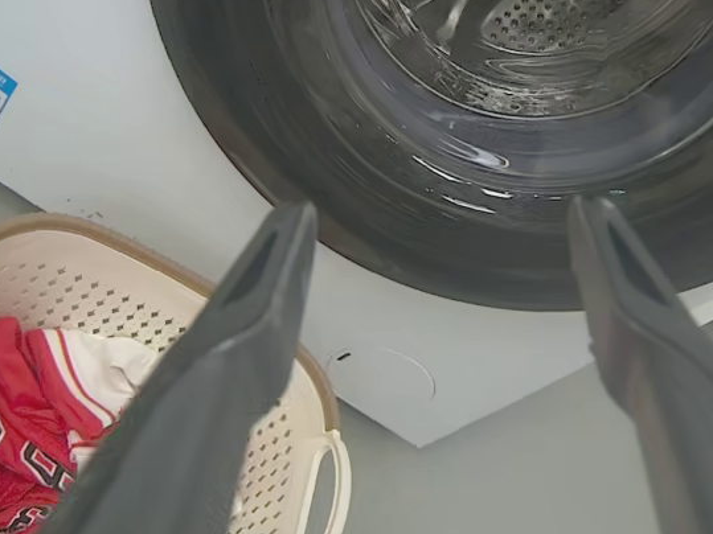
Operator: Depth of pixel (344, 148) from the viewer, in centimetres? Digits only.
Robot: 47.1
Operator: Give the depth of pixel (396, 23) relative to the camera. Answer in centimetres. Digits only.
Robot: 45.7
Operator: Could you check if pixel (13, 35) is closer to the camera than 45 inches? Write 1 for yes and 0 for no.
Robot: 1
